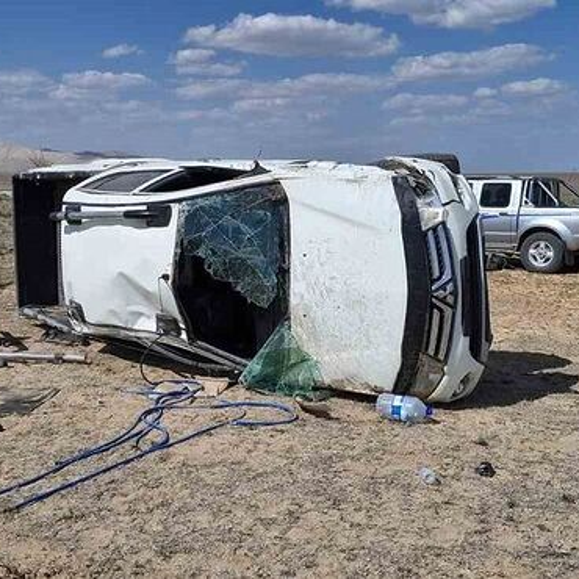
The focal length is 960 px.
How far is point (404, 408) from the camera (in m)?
6.523
